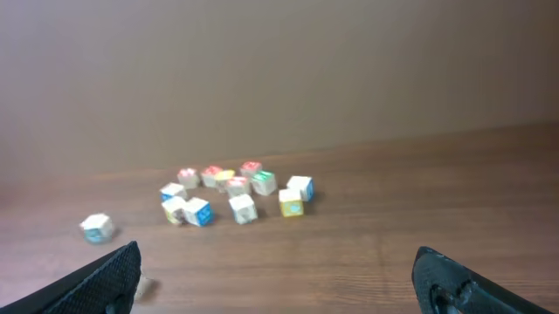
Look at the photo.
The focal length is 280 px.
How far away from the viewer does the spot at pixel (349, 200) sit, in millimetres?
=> 439mm
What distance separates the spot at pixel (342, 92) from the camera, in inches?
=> 22.5in
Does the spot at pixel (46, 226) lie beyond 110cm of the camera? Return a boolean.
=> false
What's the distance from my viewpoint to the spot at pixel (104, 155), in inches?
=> 27.4in
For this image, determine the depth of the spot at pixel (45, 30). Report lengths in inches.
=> 22.5in
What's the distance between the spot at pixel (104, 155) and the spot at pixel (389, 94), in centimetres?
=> 67.6cm
